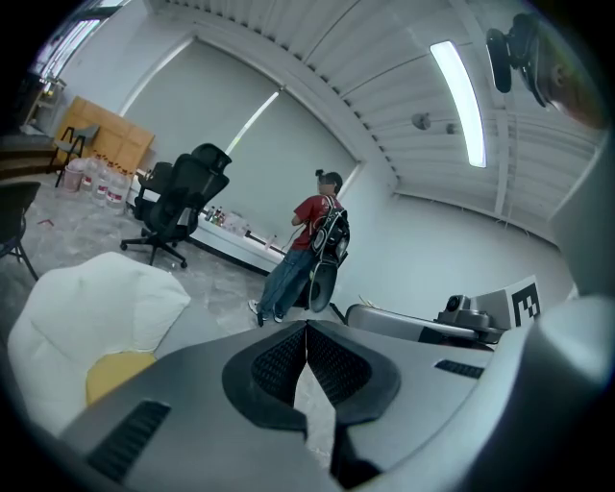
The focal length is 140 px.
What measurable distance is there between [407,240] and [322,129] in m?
2.33

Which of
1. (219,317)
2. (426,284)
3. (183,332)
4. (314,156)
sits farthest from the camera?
(314,156)

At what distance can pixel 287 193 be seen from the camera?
6.946 feet

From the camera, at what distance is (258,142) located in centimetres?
168.4

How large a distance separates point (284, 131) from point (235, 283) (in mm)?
2194

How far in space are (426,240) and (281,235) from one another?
237.5 cm

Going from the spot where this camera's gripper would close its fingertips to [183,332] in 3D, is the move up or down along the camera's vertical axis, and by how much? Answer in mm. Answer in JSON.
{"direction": "down", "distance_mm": 305}

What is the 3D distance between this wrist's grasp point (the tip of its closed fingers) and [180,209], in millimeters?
1336

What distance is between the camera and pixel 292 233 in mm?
2385

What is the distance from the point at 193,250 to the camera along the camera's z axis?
1.60 m

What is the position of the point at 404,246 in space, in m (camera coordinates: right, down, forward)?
(1.654, -0.034, 2.225)

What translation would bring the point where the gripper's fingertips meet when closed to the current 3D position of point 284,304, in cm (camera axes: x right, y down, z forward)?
(-24.6, 53.7, 136.1)

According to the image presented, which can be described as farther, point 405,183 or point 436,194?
point 405,183

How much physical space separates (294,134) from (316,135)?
36.3cm

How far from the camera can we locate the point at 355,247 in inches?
110.50

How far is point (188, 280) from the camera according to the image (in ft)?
3.83

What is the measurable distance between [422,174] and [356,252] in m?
1.90

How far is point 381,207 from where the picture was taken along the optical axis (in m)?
2.72

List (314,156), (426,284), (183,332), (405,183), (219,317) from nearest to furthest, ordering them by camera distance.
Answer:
1. (183,332)
2. (219,317)
3. (426,284)
4. (314,156)
5. (405,183)

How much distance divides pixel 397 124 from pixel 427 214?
1.54 metres

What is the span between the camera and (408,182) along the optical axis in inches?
94.16

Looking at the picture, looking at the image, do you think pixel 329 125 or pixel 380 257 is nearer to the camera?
pixel 329 125

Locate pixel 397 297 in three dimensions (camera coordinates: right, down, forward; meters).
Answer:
(1.382, 0.755, 1.969)

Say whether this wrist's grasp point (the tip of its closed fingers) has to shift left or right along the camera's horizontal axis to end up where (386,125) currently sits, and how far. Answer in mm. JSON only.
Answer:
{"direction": "right", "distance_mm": 1138}

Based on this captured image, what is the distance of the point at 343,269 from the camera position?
2872 mm

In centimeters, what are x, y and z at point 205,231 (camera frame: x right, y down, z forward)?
(-135.7, -23.1, 169.2)

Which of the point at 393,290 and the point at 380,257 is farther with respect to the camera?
the point at 380,257
